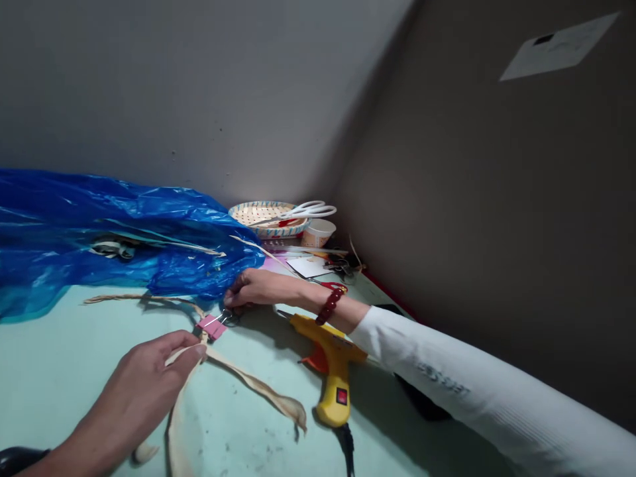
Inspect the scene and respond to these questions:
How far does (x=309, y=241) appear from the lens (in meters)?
0.463

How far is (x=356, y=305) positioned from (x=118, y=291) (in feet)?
1.037

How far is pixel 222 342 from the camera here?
9.18 inches

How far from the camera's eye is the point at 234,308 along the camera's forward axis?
0.267 meters

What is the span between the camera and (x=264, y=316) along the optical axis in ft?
0.927

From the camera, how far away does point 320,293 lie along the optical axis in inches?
8.43

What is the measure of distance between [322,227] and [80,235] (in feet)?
1.338

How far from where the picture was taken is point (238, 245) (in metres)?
0.342

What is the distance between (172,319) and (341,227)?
415 millimetres

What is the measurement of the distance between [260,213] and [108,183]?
28.8 cm

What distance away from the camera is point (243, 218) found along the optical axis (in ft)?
1.436

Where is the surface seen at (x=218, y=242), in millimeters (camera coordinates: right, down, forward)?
(-183, 10, 356)

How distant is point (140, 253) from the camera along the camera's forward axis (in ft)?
1.108

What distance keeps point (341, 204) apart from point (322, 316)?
14.61 inches

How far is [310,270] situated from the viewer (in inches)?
16.00

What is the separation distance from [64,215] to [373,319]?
1.405ft

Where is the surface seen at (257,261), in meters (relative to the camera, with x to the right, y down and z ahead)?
(-0.090, 0.045, 0.297)

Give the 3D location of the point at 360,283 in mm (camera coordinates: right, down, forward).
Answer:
(78, 114, 416)
